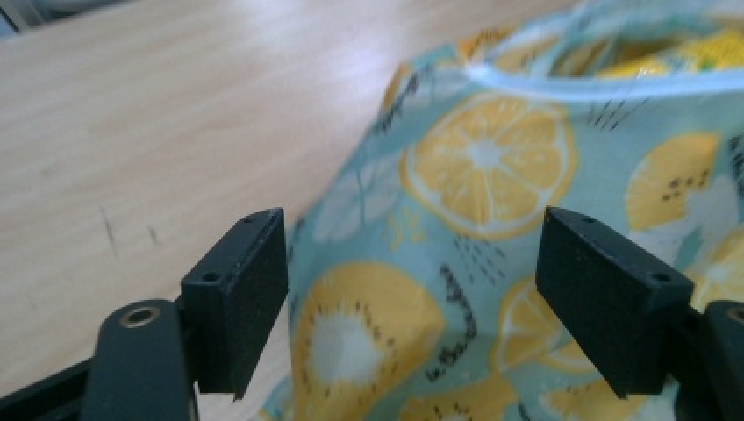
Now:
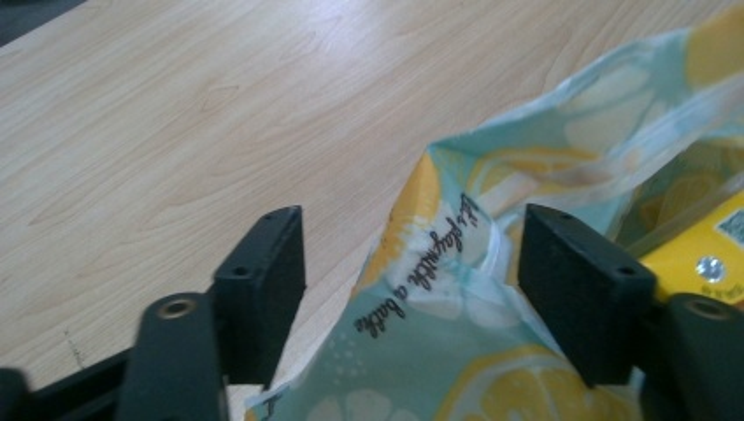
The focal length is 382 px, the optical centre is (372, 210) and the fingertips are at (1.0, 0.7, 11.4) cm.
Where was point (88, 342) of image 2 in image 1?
[120, 218]
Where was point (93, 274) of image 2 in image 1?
[135, 169]
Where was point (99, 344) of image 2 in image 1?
[129, 220]
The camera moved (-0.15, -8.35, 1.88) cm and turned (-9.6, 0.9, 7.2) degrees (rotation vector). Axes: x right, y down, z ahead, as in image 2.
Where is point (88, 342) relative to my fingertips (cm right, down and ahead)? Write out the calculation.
In image 1: (120, 218)
Lens distortion: small
Without the rotation = (120, 218) rotated by (9.6, -0.9, -7.2) degrees = (109, 186)
Parallax in y = 186 - 342 = -156 px
Pixels from centre = 186 - 210 = -24 px
Depth = (focal length × move down - pixels from centre × move ahead) / parallax = (382 × (-8.35) - (-24) × 1.88) / (-156) = (-3189.7 - (-45.12)) / (-156) = -3144.58 / (-156) = 20.2 cm
Right of the camera ≈ -15.2 cm
Down from the camera ≈ 7.0 cm
Offset = (right, down, depth) - fingertips = (-15.2, 7.0, 20.2) - (1.0, 0.7, 11.4) = (-16.2, 6.3, 8.8) cm
Would the fingertips close on that exact spot? no
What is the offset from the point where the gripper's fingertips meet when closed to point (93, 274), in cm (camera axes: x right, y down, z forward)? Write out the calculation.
In image 1: (135, 169)
Lens distortion: small
Without the rotation = (135, 169) rotated by (9.6, -0.9, -7.2) degrees = (113, 134)
Parallax in y = 134 - 274 = -140 px
Pixels from centre = 134 - 210 = -76 px
Depth = (focal length × move down - pixels from centre × move ahead) / parallax = (382 × (-8.35) - (-76) × 1.88) / (-140) = (-3189.7 - (-142.88)) / (-140) = -3046.82 / (-140) = 21.8 cm
Right of the camera ≈ -16.1 cm
Down from the camera ≈ 3.7 cm
Offset = (right, down, depth) - fingertips = (-16.1, 3.7, 21.8) - (1.0, 0.7, 11.4) = (-17.1, 3.0, 10.4) cm
Would the fingertips close on that exact spot? no
